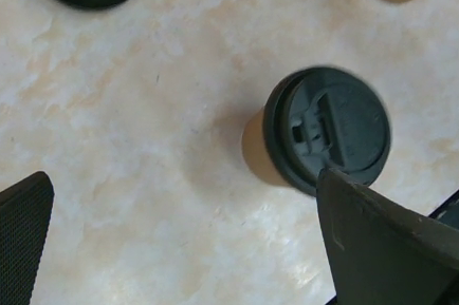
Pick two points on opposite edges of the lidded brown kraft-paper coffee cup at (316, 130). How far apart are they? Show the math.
Actual size ≈ 7.3 cm
Endpoints: (316, 67), (316, 180)
Size in the image = 180 - 67 = 113 px
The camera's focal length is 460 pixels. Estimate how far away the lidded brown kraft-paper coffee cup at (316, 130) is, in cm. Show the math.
Depth = focal length × actual size / size in the image = 460 × 7.3 / 113 = 29.7 cm
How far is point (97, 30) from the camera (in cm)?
37.0
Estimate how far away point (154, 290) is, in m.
0.343
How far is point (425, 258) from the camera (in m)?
0.081
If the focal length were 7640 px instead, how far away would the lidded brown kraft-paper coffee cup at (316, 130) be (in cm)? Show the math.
Depth = focal length × actual size / size in the image = 7640 × 7.3 / 113 = 493.6 cm
